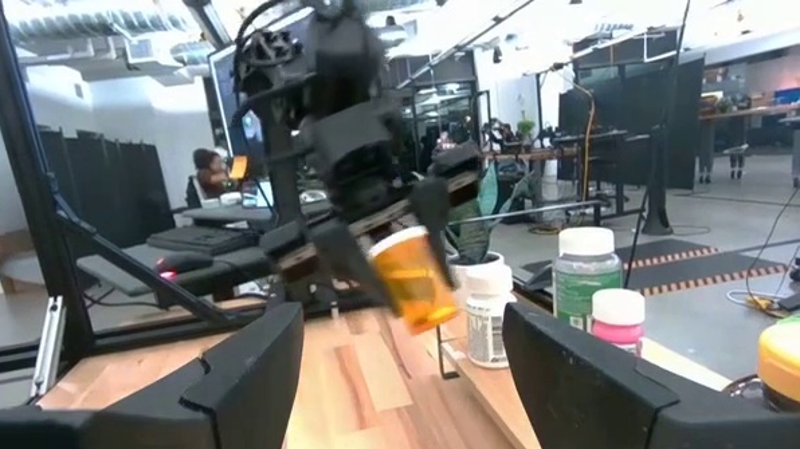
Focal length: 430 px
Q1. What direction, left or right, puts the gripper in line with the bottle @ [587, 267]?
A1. right

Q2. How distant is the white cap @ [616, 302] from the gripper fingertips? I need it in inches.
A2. 12.4in

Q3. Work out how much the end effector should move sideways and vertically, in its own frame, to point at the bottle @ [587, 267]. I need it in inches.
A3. 7.8in right, 4.4in down

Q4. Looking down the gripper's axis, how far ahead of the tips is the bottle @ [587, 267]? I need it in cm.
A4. 28.3cm

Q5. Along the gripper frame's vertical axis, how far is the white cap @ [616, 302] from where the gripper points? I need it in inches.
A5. 4.5in down

